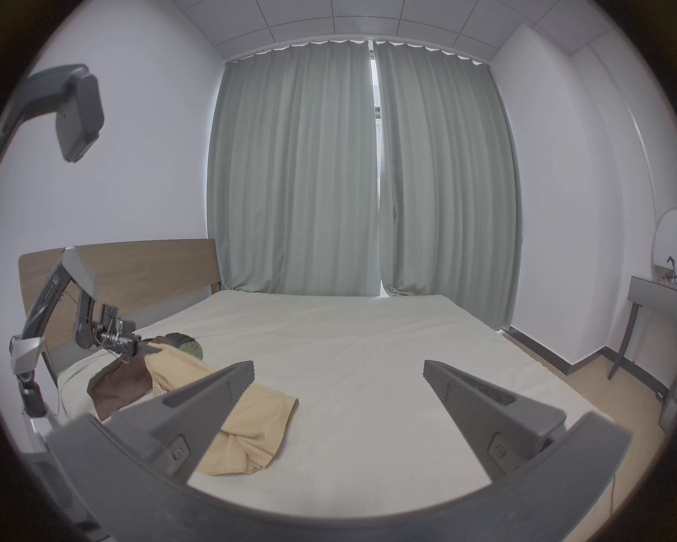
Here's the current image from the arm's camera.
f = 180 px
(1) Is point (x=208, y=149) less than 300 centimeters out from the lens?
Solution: Yes
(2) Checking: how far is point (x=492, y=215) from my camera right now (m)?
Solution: 1.205 meters
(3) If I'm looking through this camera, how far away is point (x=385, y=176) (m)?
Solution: 1.283 meters
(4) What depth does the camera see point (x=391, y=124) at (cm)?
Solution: 119.6 centimeters
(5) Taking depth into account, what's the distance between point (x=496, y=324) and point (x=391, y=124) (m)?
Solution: 1.999 meters
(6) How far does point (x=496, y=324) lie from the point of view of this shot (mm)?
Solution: 1352 millimeters
